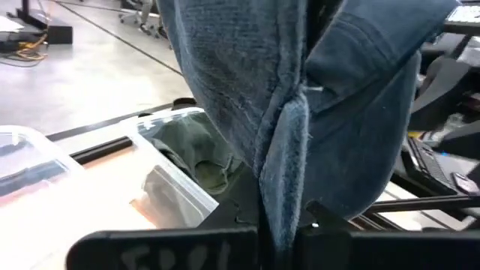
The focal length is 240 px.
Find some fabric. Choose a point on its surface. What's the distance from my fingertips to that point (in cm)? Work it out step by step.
Where the fingertips would meet: at (264, 179), depth ≈ 11.0 cm
Fabric: at (187, 139), depth ≈ 43.4 cm
Forward = object depth − fingertip depth = 43.4 − 11.0 = 32.4 cm
Right of the fingertips ≈ -10.7 cm
Down from the fingertips ≈ -1.5 cm
Straight-line distance = √(forward² + right² + down²) = √(32.4² + (-10.7)² + (-1.5)²) = 34.2 cm
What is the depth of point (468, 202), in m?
0.50
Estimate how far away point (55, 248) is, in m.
0.34
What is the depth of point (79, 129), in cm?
195.8
